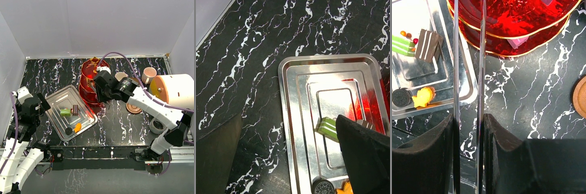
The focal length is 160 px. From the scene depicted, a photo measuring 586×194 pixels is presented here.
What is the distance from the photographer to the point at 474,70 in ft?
1.185

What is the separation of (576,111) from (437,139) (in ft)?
1.170

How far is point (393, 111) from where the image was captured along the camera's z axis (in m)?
0.391

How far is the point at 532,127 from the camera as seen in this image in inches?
14.90

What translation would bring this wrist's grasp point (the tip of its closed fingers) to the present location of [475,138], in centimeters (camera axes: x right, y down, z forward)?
(-1.5, 8.4, 24.5)

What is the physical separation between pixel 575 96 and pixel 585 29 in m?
0.136

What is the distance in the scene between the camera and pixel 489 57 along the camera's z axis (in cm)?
35.2

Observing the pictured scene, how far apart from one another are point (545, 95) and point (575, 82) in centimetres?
6.6

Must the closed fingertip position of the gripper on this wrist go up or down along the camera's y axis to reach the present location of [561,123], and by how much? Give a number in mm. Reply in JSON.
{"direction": "down", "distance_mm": 43}

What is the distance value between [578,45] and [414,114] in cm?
39.9

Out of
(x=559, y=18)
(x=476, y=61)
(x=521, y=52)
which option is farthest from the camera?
(x=476, y=61)

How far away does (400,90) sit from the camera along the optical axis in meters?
0.367

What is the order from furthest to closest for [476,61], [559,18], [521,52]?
[476,61] → [521,52] → [559,18]

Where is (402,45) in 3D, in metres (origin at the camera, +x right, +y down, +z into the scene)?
(-0.187, -0.112, 0.330)

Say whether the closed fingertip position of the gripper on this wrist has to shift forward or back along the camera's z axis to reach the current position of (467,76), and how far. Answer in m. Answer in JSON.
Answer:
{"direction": "forward", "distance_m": 0.216}

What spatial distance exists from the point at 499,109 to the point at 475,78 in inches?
3.57

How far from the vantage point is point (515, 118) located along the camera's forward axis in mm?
377

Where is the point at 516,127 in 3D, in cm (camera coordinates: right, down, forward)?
(6.5, 7.2, 38.1)

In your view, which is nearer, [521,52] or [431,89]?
[521,52]

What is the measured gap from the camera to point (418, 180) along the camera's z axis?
1.73 inches

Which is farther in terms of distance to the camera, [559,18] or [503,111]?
[503,111]

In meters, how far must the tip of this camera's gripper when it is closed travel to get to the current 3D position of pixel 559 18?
0.176

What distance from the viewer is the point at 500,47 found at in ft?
1.122

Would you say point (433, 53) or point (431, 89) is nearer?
point (433, 53)

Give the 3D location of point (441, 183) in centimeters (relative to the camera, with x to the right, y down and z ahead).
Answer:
(-2.0, 3.7, 6.6)

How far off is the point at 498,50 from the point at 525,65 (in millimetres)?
68

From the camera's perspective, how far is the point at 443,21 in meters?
0.344
